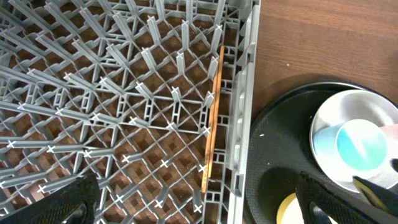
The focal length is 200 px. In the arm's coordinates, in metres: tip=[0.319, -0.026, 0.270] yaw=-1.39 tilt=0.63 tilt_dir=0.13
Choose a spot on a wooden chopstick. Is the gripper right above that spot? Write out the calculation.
Wooden chopstick: at (212, 118)
Where the gripper would land: (193, 157)
Gap right in the picture ≈ 0.033 m
Gap up in the picture ≈ 0.068 m
Picture right, in the arm's axes = (cos(yaw), sin(yaw)) = (cos(-1.39), sin(-1.39)) = (0.180, -0.984)
Picture up, in the arm's axes = (-sin(yaw), cos(yaw)) = (0.984, 0.180)
Move = gap right · picture right + gap up · picture up = 0.033 · (0.180, -0.984) + 0.068 · (0.984, 0.180) = (0.073, -0.020) m
Target = tip + move = (0.319, -0.026) + (0.073, -0.020) = (0.392, -0.046) m
Length of the move = √(0.073² + (-0.020)²) = 0.076 m
Lined up (within 0.02 m)? 0.076 ≥ 0.02, so no
